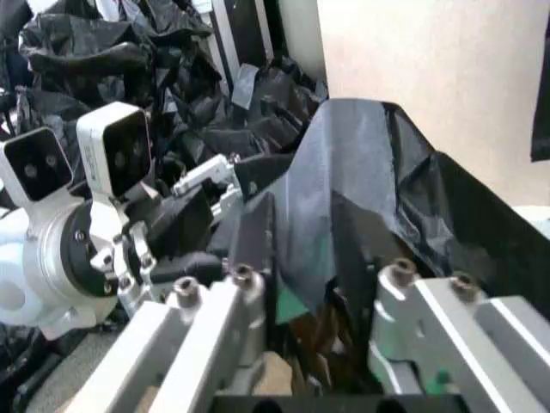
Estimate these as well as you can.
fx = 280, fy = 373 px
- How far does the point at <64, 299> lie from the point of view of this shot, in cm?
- Roughly 25.7 cm from the viewpoint.
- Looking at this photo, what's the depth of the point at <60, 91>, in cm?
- It's about 71.9 cm away.
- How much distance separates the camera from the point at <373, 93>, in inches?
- Somewhere near 25.1 in.
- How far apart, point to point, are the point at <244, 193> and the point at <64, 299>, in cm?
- It comes to 18.4 cm.
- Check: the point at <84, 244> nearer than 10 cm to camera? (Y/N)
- N.
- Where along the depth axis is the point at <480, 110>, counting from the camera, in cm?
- The camera is 45.4 cm from the point at <480, 110>.
